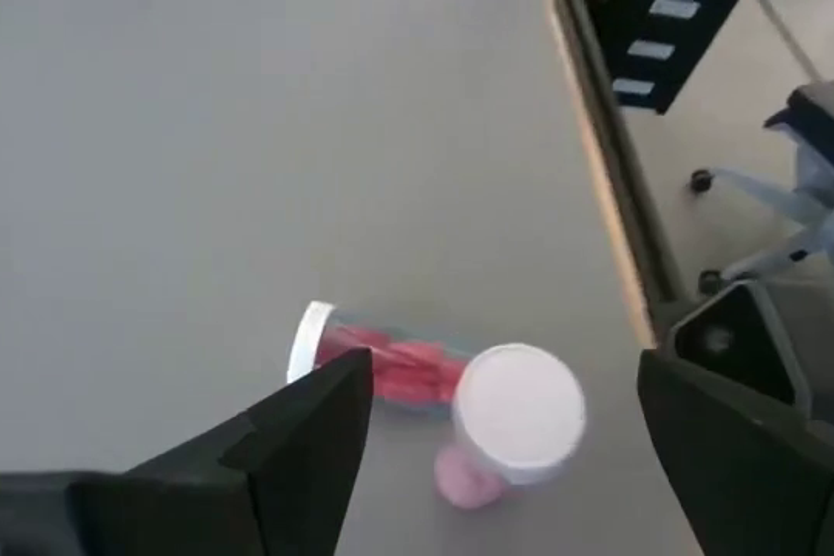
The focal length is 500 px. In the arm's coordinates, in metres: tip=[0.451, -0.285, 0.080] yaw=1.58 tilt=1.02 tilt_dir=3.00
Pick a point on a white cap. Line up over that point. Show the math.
White cap: at (515, 414)
Spot straight below the gripper: (509, 369)
Error right in the picture ≈ -0.001 m
Error up in the picture ≈ -0.012 m
Picture right, in the arm's axes = (cos(yaw), sin(yaw)) = (cos(1.58), sin(1.58)) = (-0.009, 1.000)
Picture up, in the arm's axes = (-sin(yaw), cos(yaw)) = (-1.000, -0.009)
Move = error right × picture right + error up × picture up = -0.001 × (-0.009, 1.000) + (-0.012) × (-1.000, -0.009) = (0.012, -0.001) m
Target = tip + move = (0.451, -0.285) + (0.012, -0.001) = (0.463, -0.286) m
Length of the move = √(0.012² + (-0.001)²) = 0.012 m
Already lined up (within 0.02 m)? 0.012 < 0.02, so yes
